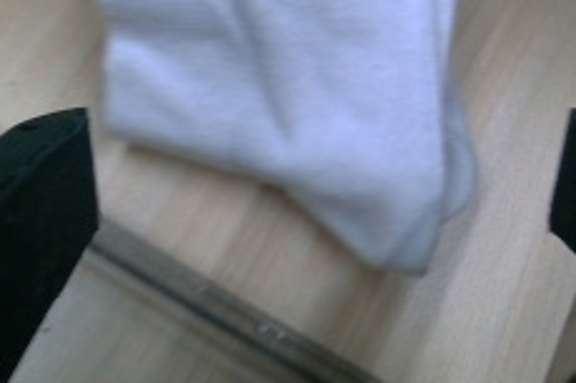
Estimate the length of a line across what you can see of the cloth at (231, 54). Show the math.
True span ≈ 8.3 cm
Opposite edges: (107, 59), (447, 46)
Span in pixels = √((447 - 107)² + (59 - 46)²) = 340 px
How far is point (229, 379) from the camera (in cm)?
13.3
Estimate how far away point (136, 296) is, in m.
0.137
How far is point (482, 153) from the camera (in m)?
0.156
